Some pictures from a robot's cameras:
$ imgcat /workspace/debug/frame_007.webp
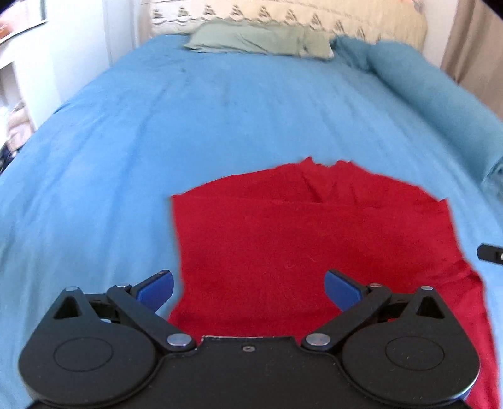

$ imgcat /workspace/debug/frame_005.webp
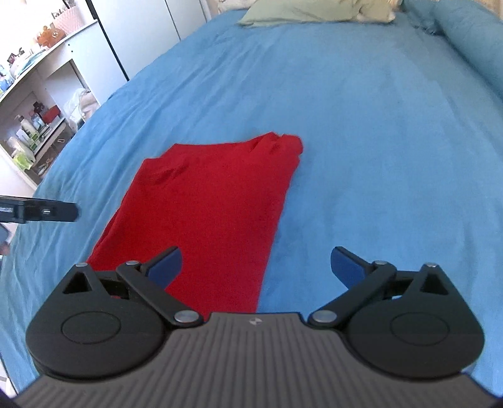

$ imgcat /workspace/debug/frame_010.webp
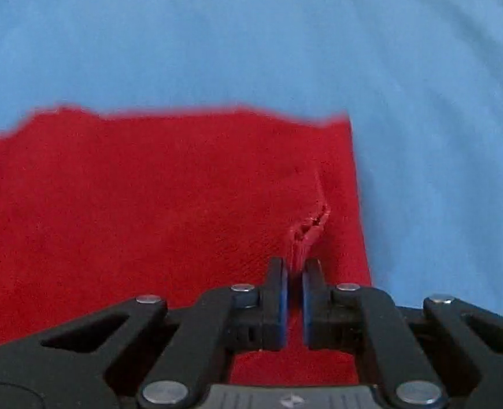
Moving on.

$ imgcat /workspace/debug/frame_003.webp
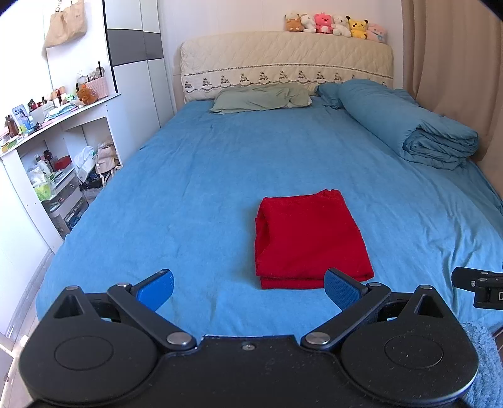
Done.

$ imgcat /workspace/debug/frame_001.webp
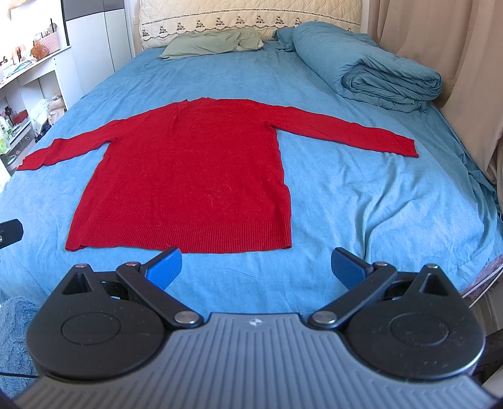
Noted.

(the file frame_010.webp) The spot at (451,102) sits 10.1 inches from the camera.
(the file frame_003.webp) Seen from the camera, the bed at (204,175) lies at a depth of 31.3 inches.
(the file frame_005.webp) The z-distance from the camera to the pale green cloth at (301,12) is 30.6 inches.
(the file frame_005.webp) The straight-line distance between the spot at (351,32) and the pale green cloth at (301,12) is 12.1 inches.
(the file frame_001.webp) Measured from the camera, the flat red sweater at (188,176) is 18.7 inches away.
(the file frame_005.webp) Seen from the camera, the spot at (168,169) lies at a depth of 11.3 inches.
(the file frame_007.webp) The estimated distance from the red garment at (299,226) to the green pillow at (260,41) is 41.8 inches.
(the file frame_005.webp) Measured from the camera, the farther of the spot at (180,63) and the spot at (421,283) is the spot at (180,63).
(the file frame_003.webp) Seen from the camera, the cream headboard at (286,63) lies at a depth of 65.5 inches.
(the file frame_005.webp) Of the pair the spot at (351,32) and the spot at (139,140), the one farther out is the spot at (351,32).
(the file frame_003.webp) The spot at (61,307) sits 2.5 inches from the camera.
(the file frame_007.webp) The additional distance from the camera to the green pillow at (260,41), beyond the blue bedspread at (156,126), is 19.7 inches.
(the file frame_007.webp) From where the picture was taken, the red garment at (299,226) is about 11.1 inches away.
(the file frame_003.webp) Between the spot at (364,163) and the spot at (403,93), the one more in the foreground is the spot at (364,163).
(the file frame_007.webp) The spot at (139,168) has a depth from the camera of 14.3 inches.
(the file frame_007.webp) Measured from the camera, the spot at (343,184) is 13.9 inches away.
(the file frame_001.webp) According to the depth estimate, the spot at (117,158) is 20.6 inches from the camera.
